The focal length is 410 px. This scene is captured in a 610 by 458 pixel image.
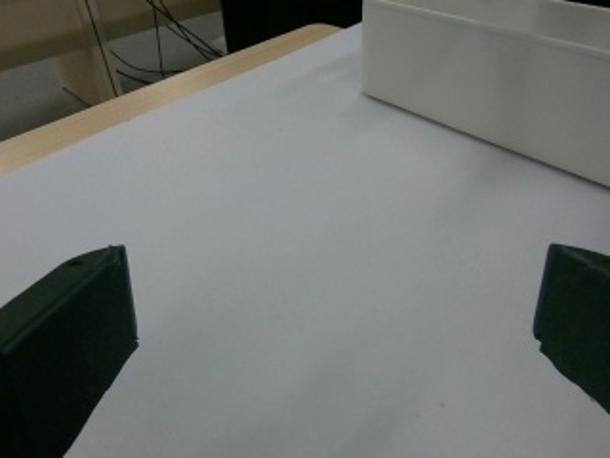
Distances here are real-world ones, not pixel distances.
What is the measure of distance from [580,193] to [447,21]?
6.66 inches

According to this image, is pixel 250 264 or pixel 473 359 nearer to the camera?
pixel 473 359

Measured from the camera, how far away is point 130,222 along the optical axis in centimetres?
28.8

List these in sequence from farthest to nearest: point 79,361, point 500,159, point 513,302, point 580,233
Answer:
point 500,159 → point 580,233 → point 513,302 → point 79,361

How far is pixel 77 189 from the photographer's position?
1.028 ft

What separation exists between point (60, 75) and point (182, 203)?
2.020m

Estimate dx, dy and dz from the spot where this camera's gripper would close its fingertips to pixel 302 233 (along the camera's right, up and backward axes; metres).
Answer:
(-0.011, 0.003, -0.169)

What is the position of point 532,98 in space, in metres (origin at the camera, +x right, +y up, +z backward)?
(0.173, 0.100, -0.315)

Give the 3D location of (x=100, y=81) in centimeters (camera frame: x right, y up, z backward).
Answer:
(-80.2, 57.9, -159.3)

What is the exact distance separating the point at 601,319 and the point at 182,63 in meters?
2.212

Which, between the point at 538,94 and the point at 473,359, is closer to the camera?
the point at 473,359

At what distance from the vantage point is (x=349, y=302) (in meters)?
0.241

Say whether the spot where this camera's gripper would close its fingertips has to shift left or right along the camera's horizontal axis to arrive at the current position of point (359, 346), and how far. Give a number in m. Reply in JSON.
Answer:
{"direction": "right", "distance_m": 0.020}

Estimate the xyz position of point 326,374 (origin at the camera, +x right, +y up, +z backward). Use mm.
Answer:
(11, -73, -207)

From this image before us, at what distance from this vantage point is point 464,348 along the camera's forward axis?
0.220 meters

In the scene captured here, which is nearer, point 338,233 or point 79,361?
point 79,361

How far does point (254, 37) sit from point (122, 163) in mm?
1241

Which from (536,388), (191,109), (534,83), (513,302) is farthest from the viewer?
(191,109)

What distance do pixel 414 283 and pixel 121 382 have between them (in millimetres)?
171

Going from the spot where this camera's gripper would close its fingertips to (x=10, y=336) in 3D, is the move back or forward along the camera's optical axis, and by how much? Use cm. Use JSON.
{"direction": "back", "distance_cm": 5.6}

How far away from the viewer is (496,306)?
0.240 meters

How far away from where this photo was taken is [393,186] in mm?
322

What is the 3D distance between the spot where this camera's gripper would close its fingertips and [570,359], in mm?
57

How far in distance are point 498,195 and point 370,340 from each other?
0.170 meters

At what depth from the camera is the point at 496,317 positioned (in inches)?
9.23

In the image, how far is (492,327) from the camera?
9.03 inches

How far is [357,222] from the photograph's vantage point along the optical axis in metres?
0.292
